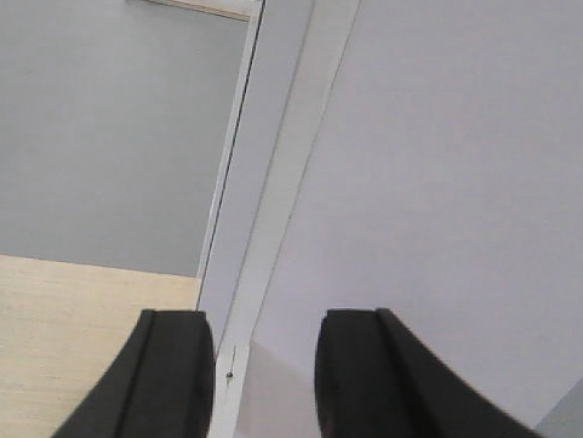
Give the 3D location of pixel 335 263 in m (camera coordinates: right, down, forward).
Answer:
(0.040, 0.042, 0.570)

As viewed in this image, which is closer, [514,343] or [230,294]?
[230,294]

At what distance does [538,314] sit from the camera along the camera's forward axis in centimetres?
63.3

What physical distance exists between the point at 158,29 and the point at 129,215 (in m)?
1.069

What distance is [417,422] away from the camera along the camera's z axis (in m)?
0.083

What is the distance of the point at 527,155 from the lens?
497 millimetres

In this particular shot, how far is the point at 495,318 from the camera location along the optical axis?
635 millimetres

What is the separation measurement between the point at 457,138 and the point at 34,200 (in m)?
1.296

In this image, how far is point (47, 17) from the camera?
2.194m

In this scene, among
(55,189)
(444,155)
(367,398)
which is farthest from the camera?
(55,189)

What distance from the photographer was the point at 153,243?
1.509 m

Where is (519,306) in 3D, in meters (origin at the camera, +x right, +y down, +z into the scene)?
(0.227, 0.087, 0.623)

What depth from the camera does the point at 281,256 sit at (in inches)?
21.94

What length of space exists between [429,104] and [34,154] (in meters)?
1.437

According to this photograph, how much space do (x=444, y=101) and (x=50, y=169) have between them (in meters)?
1.386

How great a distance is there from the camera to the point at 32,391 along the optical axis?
1.150 meters

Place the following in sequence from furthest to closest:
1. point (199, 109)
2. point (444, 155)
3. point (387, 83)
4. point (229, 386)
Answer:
point (199, 109) → point (229, 386) → point (444, 155) → point (387, 83)

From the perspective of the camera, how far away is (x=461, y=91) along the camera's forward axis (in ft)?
1.484

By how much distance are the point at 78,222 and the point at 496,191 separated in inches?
47.43

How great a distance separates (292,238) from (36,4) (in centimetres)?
213.7

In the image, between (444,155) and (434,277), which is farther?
(434,277)

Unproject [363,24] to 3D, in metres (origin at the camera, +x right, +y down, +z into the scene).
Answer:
(0.049, -0.133, 0.409)

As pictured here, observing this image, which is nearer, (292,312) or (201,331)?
(201,331)
